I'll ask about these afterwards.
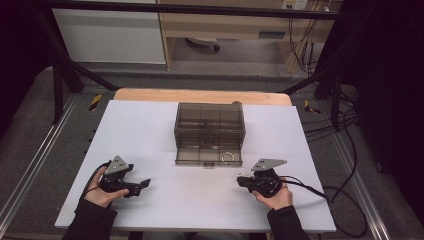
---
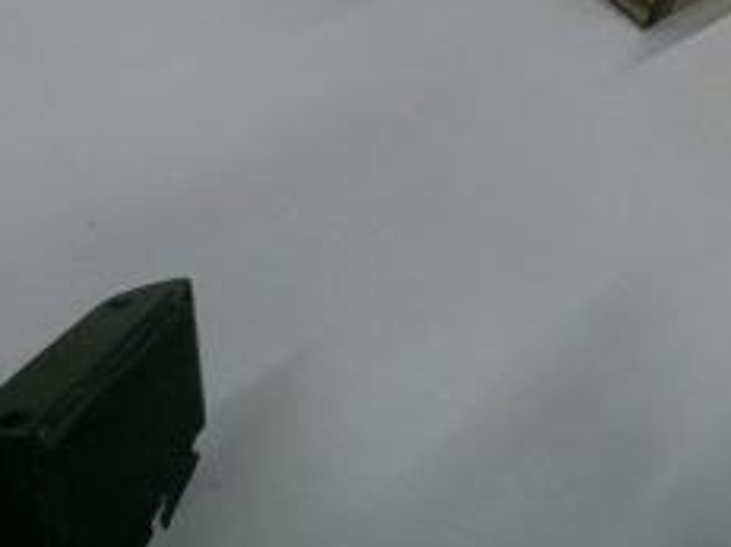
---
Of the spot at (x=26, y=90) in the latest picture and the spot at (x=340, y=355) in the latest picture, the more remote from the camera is the spot at (x=26, y=90) in the latest picture.
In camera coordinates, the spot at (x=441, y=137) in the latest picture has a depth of 149 mm.
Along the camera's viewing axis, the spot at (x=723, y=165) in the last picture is 146 mm out.
